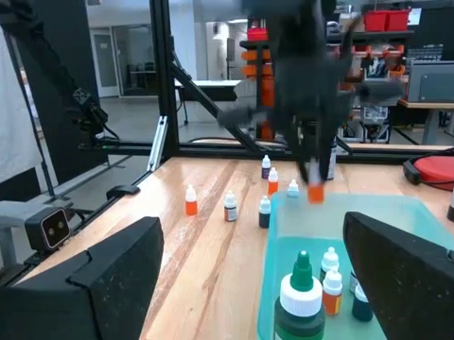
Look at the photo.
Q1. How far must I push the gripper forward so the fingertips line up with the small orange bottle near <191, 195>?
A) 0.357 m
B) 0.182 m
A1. A

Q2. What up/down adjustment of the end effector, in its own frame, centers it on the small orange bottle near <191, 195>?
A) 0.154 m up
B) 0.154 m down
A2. B

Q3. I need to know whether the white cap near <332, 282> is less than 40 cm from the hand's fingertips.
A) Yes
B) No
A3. A

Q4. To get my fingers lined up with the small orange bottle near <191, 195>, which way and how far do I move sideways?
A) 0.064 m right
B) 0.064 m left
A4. B

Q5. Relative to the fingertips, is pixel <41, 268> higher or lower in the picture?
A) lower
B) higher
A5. A

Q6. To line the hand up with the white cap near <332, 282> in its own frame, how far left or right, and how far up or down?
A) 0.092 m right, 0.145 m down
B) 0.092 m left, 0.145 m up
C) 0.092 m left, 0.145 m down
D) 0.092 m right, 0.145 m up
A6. A

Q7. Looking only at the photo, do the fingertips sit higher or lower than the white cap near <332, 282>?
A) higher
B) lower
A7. A

